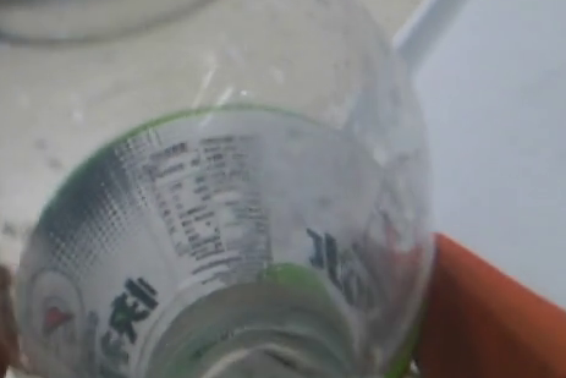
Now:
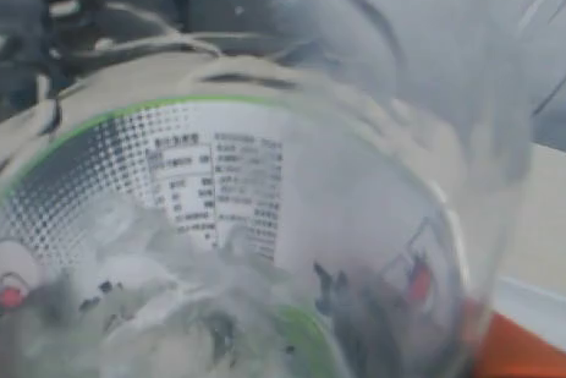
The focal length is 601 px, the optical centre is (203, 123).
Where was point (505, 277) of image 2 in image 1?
out of view
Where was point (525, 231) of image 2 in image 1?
out of view
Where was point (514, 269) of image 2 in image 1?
out of view
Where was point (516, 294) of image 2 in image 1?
out of view
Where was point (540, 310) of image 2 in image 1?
out of view
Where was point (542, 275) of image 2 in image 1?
out of view
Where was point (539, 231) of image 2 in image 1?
out of view
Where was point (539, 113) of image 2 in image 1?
out of view
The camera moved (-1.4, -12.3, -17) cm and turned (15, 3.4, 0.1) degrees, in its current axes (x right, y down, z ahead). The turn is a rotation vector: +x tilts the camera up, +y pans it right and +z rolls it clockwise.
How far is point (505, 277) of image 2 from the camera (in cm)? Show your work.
In image 1: out of view, so can't triangulate
Depth: about 53.2 cm
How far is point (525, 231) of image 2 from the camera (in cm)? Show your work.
In image 1: out of view, so can't triangulate
Depth: about 57.4 cm
